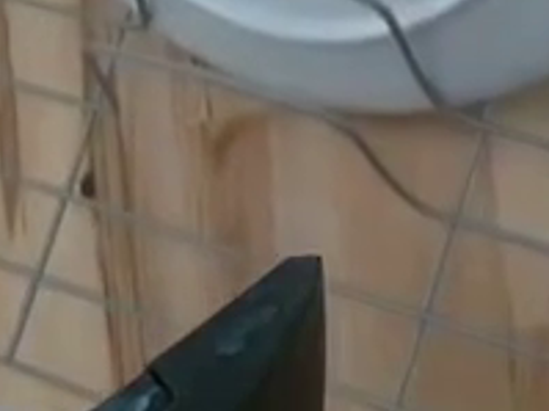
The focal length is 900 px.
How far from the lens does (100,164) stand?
0.985 ft

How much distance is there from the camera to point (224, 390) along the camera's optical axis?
0.238 feet

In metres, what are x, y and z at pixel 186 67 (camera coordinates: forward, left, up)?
(0.291, 0.027, 0.044)

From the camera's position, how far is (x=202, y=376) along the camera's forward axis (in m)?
0.076

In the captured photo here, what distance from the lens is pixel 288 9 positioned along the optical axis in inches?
9.00

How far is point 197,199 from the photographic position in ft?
0.942

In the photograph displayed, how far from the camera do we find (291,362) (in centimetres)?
8.4

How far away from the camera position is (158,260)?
28.9 centimetres

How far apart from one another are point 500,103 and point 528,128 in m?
0.011

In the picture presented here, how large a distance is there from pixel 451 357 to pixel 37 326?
0.134 m

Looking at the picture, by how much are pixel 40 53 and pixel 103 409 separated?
0.852 ft

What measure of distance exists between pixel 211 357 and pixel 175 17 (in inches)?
7.44

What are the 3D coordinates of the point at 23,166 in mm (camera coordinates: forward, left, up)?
(310, 83, 13)

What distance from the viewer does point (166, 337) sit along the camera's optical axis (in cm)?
28.5

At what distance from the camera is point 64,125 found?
0.306m

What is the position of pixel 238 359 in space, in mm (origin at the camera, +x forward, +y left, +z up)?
(78, 3, -13)

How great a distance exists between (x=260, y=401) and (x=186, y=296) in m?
0.213
